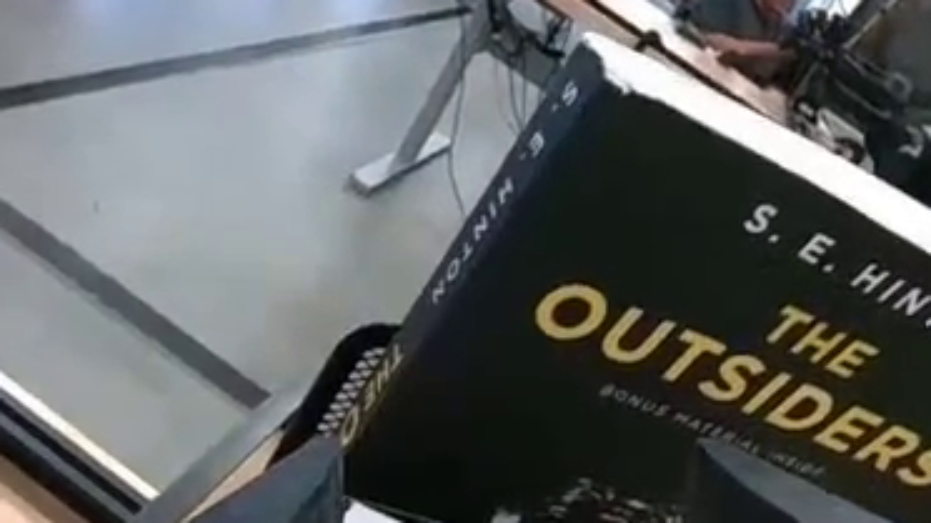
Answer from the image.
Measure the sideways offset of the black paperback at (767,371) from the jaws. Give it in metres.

I need to move sideways to line up with the black paperback at (767,371), and the move is 0.052 metres right.

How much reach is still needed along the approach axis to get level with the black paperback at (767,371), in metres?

The remaining forward travel before the fingers are even with the black paperback at (767,371) is 0.057 metres.

